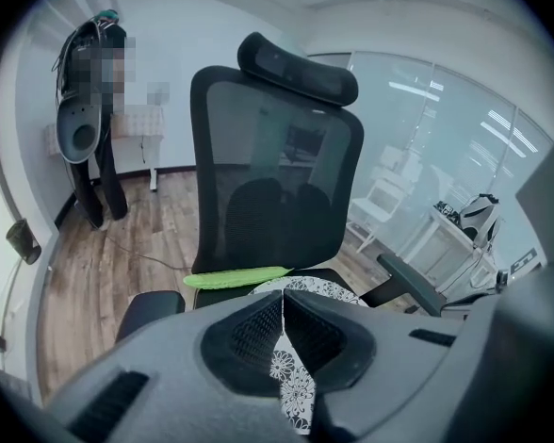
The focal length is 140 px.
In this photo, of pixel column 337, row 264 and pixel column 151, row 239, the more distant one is pixel column 337, row 264.
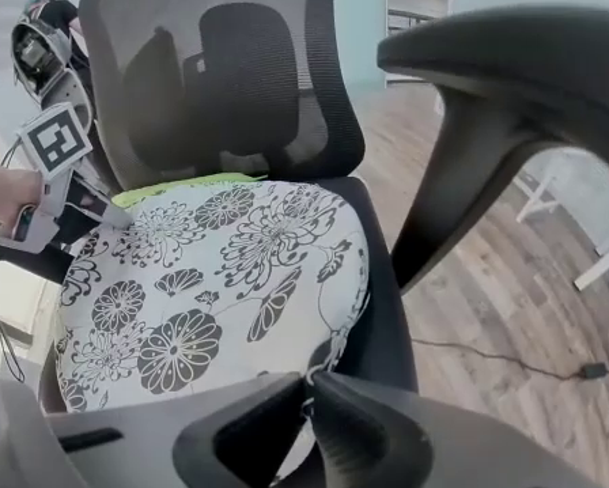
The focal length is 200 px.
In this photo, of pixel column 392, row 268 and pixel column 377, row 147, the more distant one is pixel column 377, row 147.
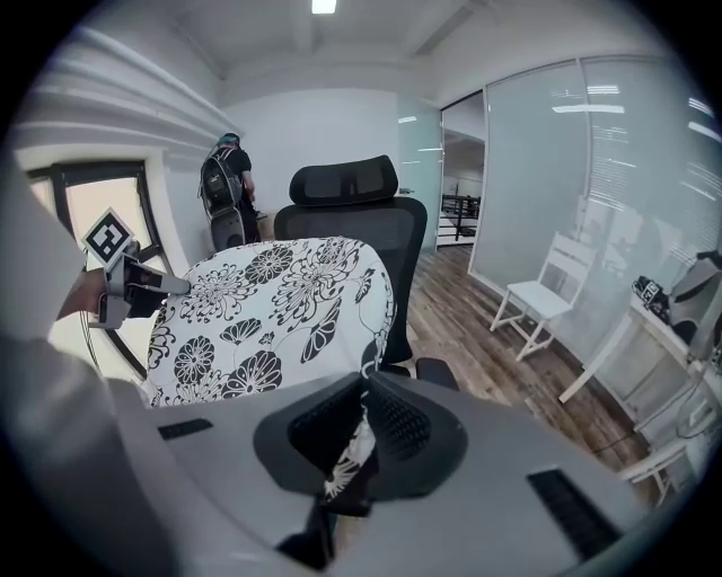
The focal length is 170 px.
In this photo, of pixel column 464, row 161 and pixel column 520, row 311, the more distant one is pixel column 464, row 161.
